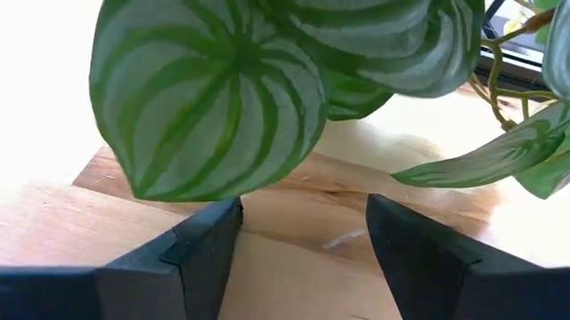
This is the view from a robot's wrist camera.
In the left-right direction, how far is the plant near (224, 76) from the fingers? Answer in m. Count right as positive.
=> -0.022
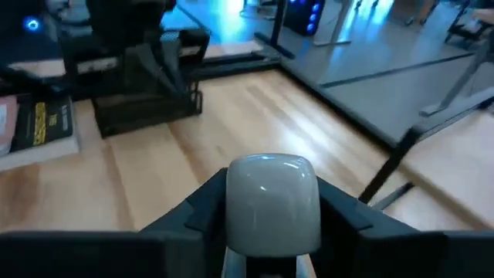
In the left-right direction, how far is the book near (45, 138) from the fingers? Answer in m. Count right as positive.
=> -0.297
